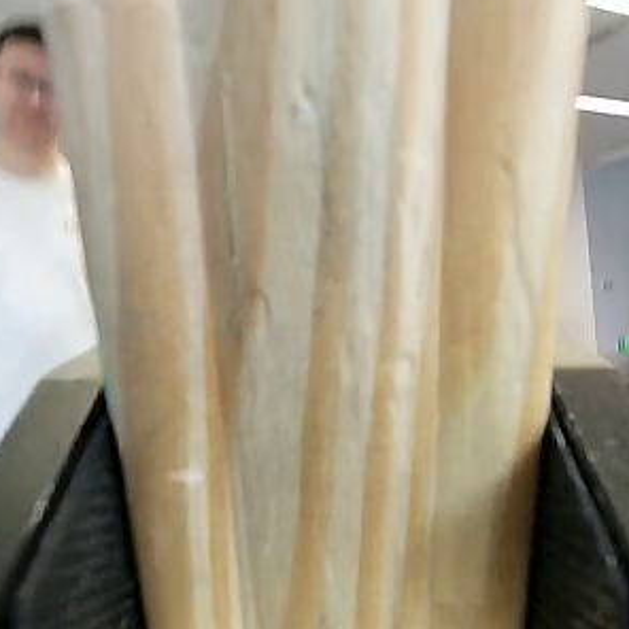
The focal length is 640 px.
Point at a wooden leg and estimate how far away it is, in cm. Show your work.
Position in the image: (321, 134)
Endpoints: (111, 405), (552, 337)
Apparent size = sqrt((552 - 111)**2 + (405 - 337)**2) = 446 px
True size ~ 4.6 cm
Distance = focal length * true size / apparent size = 640 * 4.6 / 446 = 6.6 cm
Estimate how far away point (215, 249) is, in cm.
6.3
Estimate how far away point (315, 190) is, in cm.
6.1
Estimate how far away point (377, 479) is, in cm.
6.6
